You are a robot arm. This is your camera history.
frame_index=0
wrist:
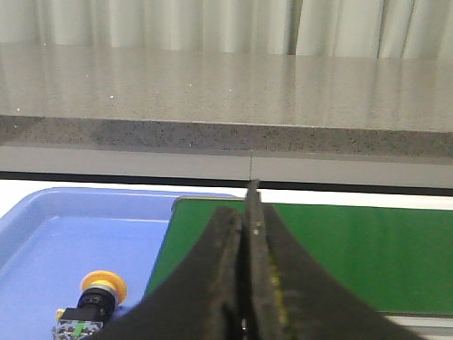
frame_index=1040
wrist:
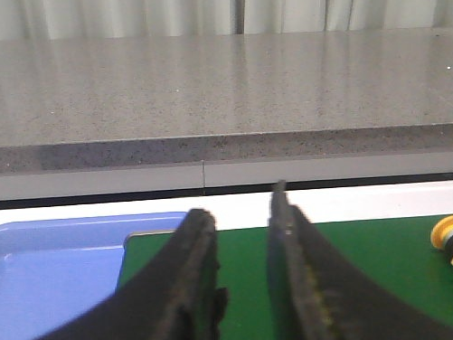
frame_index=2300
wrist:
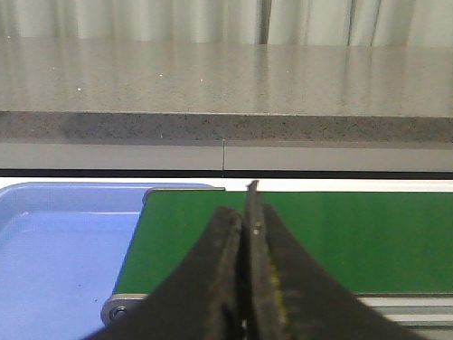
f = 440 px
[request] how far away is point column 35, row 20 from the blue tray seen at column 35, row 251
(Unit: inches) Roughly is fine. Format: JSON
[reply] {"answer_in": 35}
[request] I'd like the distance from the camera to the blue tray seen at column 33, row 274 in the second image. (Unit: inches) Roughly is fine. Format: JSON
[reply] {"answer_in": 20}
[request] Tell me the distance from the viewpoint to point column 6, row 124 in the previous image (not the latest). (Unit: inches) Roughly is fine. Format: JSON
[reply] {"answer_in": 26}
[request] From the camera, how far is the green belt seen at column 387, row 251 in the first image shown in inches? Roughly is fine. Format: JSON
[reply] {"answer_in": 15}
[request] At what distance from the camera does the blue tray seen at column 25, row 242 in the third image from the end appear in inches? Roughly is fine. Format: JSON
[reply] {"answer_in": 19}
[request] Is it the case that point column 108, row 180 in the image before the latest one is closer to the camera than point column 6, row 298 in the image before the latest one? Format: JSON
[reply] {"answer": false}
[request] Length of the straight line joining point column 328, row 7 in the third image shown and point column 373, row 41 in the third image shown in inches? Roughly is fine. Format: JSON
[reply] {"answer_in": 6}
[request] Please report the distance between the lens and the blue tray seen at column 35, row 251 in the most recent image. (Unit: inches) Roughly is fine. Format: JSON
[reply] {"answer_in": 18}
